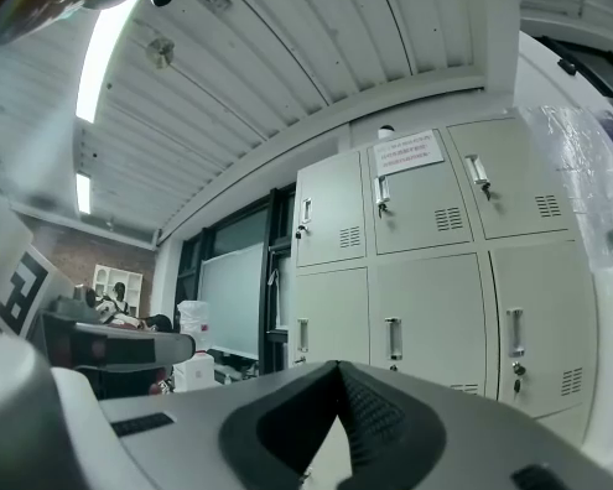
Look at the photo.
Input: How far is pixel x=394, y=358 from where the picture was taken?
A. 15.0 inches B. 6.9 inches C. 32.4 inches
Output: A.
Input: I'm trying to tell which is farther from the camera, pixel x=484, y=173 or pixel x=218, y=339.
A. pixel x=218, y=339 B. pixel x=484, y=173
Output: A.
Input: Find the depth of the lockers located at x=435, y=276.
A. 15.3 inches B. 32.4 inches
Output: A.
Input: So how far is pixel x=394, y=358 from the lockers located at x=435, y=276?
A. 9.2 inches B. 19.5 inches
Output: A.
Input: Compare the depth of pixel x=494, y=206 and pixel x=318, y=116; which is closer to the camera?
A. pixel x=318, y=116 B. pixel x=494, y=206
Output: B.
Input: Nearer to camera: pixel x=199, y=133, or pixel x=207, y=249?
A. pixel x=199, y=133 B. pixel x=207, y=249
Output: A.
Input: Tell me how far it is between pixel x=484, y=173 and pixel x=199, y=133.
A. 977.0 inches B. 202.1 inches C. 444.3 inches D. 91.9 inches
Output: D.
